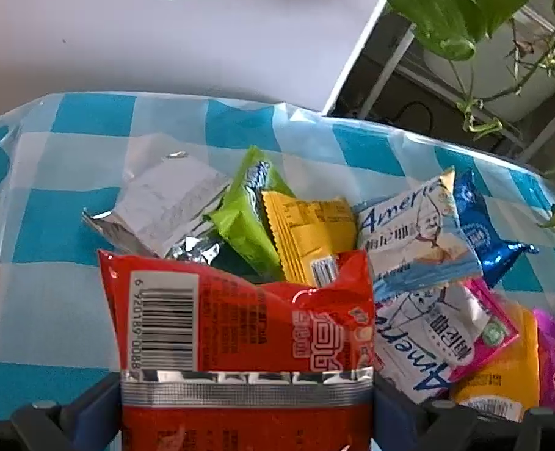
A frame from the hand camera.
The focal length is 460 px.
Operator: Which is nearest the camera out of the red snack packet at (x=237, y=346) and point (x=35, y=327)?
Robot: The red snack packet at (x=237, y=346) is closest.
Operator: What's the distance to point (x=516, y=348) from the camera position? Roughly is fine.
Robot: Maybe 22cm.
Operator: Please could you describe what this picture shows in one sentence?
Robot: A gripper is around a red packet with a barcode, in front of several colourful wrapped snacks or sweets on a blue and white checked cloth, with a leafy plant at the top right.
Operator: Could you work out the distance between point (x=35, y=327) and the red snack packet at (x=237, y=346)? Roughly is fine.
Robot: 12cm
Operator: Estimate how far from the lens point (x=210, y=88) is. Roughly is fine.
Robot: Looks like 39cm.
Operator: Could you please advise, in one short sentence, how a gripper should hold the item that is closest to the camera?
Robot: Hold it gently by its sides so the wrapper and its contents aren't crushed.
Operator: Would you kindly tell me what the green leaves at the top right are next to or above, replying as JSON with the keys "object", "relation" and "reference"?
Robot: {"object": "green leaves", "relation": "above", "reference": "checked tablecloth"}
